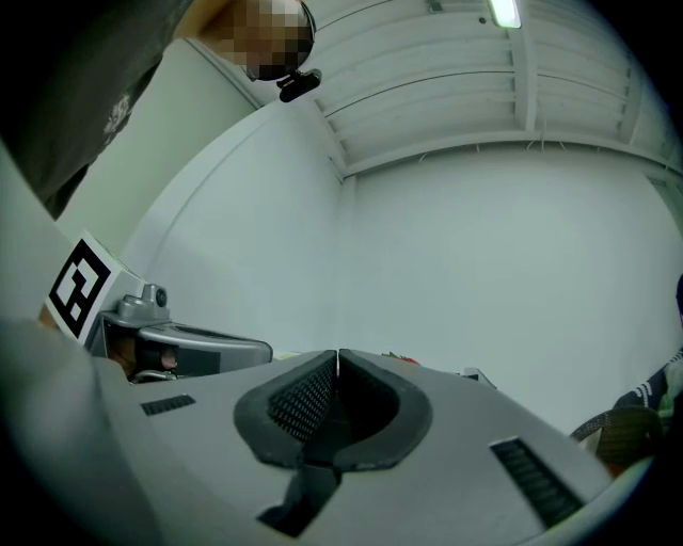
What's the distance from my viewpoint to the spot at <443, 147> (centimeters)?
108 cm
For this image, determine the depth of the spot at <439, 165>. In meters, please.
1.15 m
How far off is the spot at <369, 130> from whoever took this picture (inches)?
49 in
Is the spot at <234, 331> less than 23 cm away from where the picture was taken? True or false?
false
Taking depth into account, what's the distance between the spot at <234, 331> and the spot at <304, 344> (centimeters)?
43 cm
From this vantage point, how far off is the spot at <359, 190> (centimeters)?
150 cm
